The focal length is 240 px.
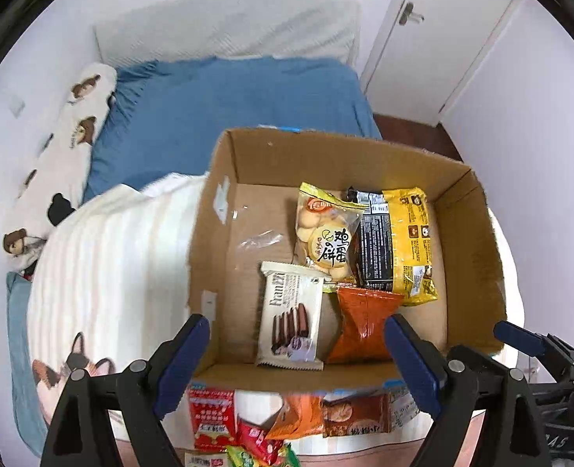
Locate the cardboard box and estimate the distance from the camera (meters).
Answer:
(474,233), 0.252 meters

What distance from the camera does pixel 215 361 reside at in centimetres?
21.9

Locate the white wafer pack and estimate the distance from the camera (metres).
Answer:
(290, 315), 0.229 metres

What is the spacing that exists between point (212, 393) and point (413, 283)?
0.267m

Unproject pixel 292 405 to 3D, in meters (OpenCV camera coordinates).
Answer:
(0.004, 0.185, 0.213)

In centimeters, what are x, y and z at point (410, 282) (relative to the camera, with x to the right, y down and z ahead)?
(15.1, 5.9, 26.3)

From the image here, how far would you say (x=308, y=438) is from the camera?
8.24 inches

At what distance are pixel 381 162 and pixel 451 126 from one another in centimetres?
211.8

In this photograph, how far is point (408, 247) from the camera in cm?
27.1

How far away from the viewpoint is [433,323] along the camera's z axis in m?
0.278

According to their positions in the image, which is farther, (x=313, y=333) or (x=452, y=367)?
(x=313, y=333)

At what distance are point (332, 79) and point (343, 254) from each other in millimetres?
1159

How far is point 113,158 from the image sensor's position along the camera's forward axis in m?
0.683

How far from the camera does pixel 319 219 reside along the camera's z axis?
0.264m

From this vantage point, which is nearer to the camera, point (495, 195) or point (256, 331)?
point (256, 331)

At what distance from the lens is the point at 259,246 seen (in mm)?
277

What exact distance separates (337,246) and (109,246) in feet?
0.940

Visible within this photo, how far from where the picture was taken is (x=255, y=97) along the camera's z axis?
92.0cm

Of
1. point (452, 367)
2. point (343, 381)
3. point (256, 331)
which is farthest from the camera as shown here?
point (256, 331)
